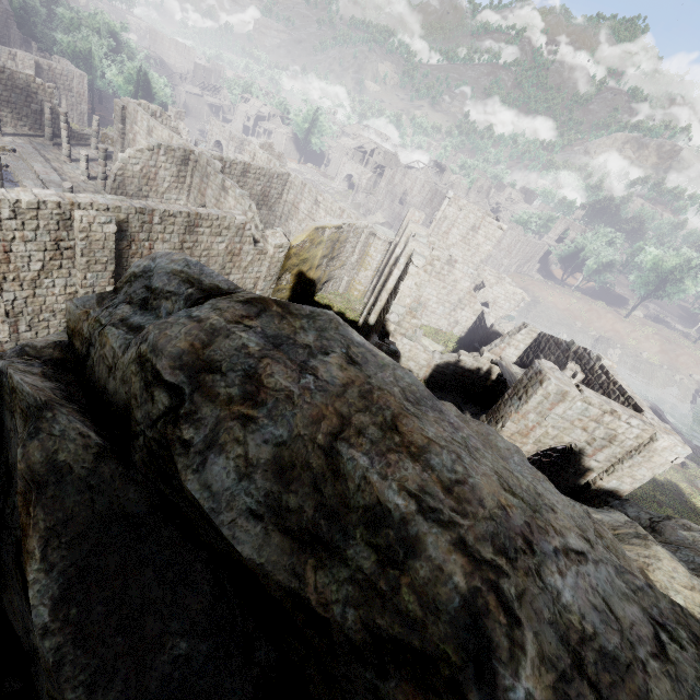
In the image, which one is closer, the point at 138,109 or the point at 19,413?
the point at 19,413

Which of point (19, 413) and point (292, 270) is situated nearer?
point (19, 413)

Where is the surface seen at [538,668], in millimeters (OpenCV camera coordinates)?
(604, 1021, 1121)

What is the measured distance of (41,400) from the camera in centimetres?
194

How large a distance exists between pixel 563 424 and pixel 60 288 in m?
20.5

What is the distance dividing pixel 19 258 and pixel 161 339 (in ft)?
52.6

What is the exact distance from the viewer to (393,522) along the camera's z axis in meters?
1.34

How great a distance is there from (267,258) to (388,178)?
56280 millimetres

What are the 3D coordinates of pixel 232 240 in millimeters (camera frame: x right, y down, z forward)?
(-6514, -6090, 19391)

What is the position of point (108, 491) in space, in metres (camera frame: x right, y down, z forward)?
(-1.25, 0.74, 1.82)

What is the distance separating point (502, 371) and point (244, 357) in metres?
16.0

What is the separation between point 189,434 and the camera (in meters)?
1.65

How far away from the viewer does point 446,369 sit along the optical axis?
2359cm

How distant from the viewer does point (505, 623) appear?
1.18 meters

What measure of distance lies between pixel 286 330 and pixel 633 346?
7027 centimetres

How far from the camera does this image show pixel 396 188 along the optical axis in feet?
225

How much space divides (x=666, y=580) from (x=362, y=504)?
9.14 metres

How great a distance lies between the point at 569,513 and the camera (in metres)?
4.88

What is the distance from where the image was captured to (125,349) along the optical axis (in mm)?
2148

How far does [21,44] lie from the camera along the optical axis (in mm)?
46062

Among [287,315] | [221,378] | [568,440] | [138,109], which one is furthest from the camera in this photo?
[138,109]

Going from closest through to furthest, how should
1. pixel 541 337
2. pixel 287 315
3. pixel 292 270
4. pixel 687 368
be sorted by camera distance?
pixel 287 315, pixel 541 337, pixel 292 270, pixel 687 368

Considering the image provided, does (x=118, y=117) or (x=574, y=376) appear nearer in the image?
(x=574, y=376)
